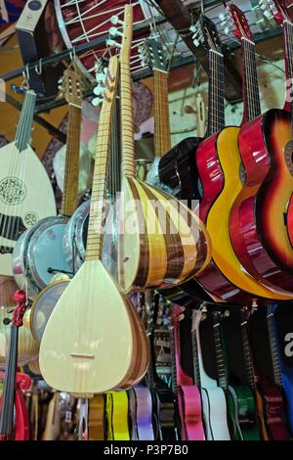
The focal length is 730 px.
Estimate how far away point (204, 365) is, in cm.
385.1
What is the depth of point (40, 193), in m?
4.26
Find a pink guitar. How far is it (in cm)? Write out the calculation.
Location: (186, 391)
Edges: (174, 307), (194, 439)
Span in the image = √((194 − 174)² + (439 − 307)²) = 134 px
Physical span ≈ 65.7 cm
Distance = focal length × physical span ÷ span in the image = 730 × 65.7 ÷ 134 = 357.9 cm
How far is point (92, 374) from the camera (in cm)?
282.0
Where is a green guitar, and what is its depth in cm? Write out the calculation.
Location: (233, 392)
Edges: (213, 311), (248, 439)
Span in the image = √((248 − 213)² + (439 − 311)²) = 133 px
Physical span ≈ 64.3 cm
Distance = focal length × physical span ÷ span in the image = 730 × 64.3 ÷ 133 = 352.9 cm
